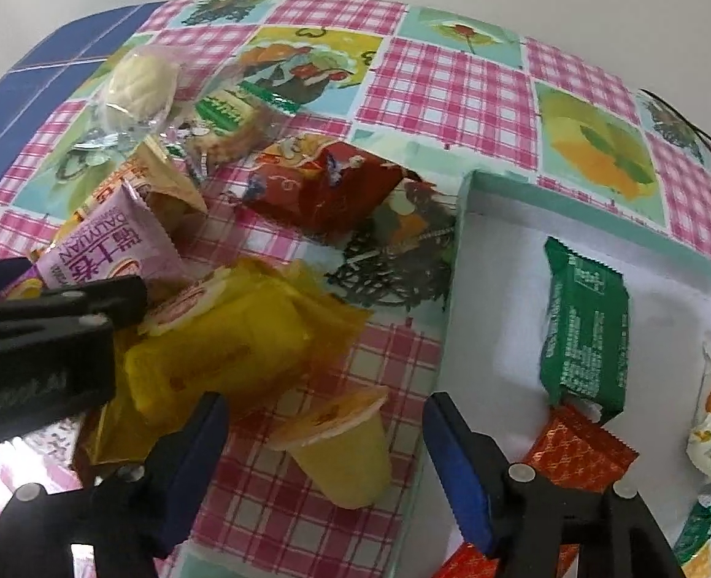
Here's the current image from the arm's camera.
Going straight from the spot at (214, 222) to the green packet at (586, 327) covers 19.1 cm.
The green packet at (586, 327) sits 14.3 cm from the camera.
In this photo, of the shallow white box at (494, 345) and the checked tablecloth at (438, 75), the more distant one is the checked tablecloth.
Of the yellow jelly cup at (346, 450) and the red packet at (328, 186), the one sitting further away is the red packet.
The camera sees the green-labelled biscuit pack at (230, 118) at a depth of 19.9 cm.
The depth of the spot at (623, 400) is 12.9 cm.
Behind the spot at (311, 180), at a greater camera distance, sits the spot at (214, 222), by 4.2 cm.
